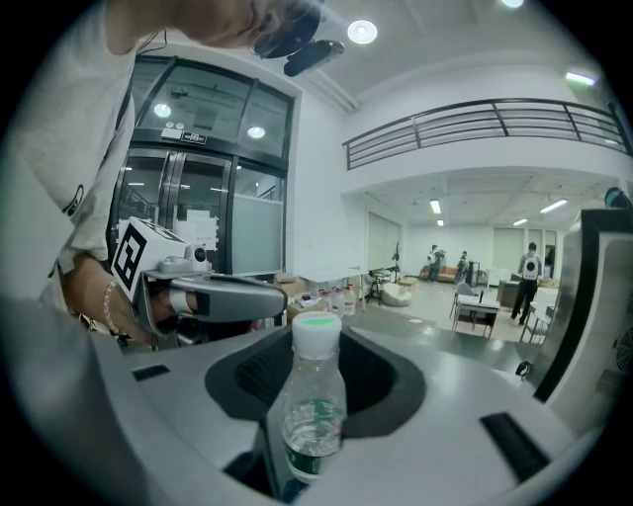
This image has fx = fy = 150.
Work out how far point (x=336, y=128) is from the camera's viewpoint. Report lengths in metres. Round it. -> 2.99m
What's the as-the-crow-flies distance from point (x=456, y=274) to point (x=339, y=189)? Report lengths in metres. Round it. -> 6.44m
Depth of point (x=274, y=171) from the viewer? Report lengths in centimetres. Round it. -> 244cm
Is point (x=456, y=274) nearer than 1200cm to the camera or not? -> yes
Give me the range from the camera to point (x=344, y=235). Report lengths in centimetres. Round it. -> 339cm
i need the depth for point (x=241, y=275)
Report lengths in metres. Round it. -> 2.20m
